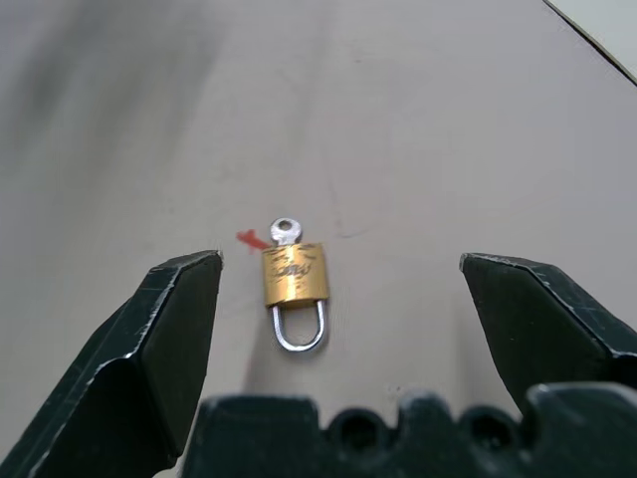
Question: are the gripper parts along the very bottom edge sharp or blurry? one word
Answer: Blurry

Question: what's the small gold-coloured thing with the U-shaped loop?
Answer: a padlock

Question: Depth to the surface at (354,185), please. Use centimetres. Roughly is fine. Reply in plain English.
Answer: Seen from the camera, the surface at (354,185) lies at a depth of 16 cm.

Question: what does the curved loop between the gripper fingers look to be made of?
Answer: shiny silvery metal

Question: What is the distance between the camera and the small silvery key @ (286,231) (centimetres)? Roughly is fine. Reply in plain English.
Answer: The distance from the camera to the small silvery key @ (286,231) is 15 cm.

